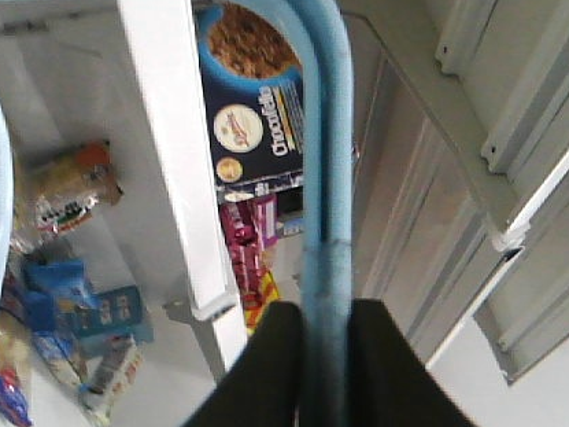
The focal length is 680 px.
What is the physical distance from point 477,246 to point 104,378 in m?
0.848

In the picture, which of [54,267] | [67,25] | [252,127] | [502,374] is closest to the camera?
[252,127]

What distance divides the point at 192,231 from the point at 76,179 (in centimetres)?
49.9

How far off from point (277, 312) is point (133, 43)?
224 mm

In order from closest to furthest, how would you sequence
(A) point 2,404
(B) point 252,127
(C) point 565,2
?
1. (C) point 565,2
2. (B) point 252,127
3. (A) point 2,404

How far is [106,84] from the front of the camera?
2.766 feet

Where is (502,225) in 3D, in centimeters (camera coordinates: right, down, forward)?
(20.5, 1.2, 62.8)

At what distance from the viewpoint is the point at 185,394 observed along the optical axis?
1.608 m

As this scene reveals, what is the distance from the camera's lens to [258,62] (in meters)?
0.571

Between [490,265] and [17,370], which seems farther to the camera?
[17,370]

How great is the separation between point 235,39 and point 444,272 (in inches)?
17.74

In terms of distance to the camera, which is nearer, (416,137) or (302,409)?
(302,409)

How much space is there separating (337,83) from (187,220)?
14.41 inches

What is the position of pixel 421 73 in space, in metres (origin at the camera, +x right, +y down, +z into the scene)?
(0.148, -0.150, 0.715)

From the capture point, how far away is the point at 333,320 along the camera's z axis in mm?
105

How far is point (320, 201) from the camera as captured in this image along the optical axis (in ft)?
0.368

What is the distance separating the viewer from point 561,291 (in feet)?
3.759

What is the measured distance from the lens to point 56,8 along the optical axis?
28.01 inches

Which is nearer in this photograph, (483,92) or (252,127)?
(252,127)

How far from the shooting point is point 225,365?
2.377 feet

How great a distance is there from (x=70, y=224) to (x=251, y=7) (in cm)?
91.4

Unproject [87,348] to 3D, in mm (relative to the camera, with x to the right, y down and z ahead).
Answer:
(-374, 255, 1340)

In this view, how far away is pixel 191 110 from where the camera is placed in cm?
36.7
